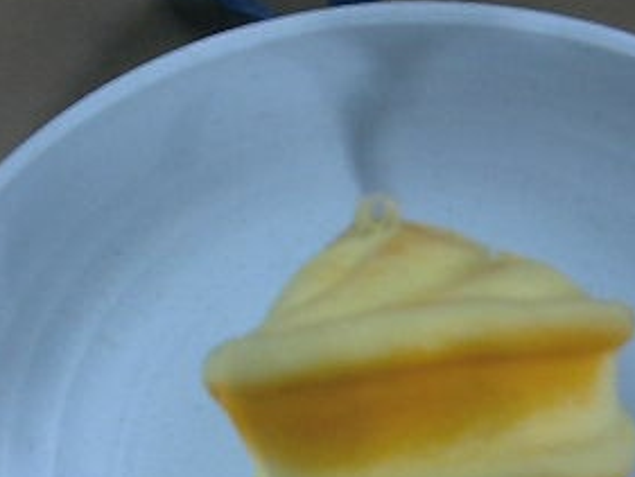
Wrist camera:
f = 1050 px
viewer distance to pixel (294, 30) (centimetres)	16
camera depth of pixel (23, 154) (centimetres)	17
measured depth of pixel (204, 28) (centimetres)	19
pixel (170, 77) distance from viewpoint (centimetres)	16
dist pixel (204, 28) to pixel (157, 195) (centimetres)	3
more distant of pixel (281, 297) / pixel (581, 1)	pixel (581, 1)
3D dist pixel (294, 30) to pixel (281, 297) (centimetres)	4
